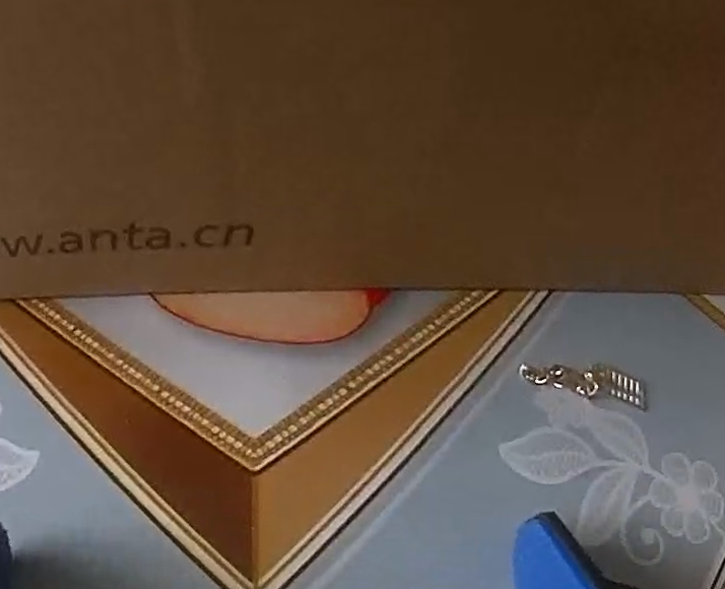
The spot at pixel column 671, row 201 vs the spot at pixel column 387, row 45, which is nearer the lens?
spot at pixel column 387, row 45
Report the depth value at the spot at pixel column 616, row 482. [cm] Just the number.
13
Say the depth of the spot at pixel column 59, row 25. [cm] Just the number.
8
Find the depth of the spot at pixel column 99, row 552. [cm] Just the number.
10
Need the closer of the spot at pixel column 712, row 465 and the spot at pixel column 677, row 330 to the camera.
spot at pixel column 712, row 465
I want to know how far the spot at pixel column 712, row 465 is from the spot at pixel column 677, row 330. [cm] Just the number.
4
